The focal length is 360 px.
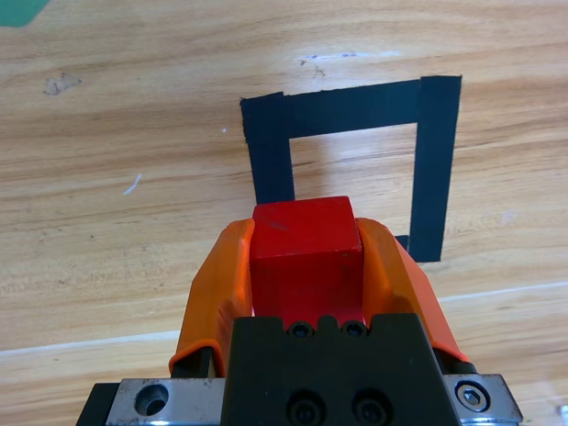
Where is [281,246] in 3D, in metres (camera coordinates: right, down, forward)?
(-0.001, 0.011, 0.123)

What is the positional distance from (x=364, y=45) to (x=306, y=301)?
112 millimetres

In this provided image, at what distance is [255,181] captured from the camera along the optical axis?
0.18 metres

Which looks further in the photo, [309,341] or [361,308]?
[361,308]

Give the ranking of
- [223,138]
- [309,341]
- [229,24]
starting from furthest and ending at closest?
[223,138] > [229,24] > [309,341]

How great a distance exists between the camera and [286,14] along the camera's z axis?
0.15 meters

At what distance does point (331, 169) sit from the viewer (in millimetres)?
181

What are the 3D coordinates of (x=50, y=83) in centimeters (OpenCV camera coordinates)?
(-10.2, -5.7, 15.5)

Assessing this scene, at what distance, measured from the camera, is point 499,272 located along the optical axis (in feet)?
0.71

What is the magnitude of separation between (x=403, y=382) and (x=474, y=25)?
158 millimetres

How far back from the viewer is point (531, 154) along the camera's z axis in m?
0.18

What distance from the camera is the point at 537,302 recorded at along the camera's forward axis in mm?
230

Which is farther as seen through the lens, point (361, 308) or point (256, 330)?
point (361, 308)

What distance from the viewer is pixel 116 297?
0.673ft

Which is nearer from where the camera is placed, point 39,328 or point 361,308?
point 361,308

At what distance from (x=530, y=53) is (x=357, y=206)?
0.10 meters

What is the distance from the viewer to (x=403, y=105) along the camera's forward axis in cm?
17.0

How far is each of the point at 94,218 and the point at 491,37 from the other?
0.21 metres

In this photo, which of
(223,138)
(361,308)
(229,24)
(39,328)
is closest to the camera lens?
(361,308)

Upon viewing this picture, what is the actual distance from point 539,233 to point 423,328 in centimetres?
17.5

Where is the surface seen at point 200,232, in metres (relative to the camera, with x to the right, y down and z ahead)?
(-0.044, 0.010, 0.191)

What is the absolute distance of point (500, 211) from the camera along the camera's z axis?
199mm
